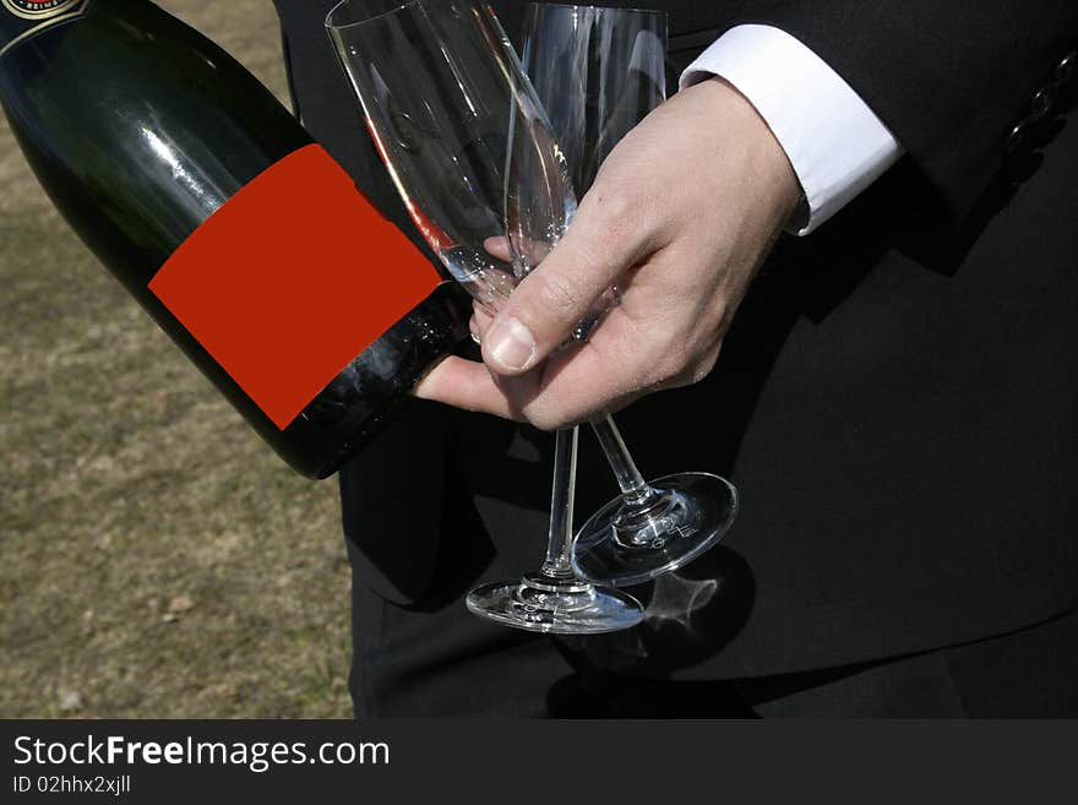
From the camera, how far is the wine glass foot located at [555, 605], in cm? 75 cm
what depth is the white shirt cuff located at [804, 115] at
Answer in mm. 662 mm
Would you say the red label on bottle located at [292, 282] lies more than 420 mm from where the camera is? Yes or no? yes
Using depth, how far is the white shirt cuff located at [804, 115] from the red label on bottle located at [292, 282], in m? 0.18 m
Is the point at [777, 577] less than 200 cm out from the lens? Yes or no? yes
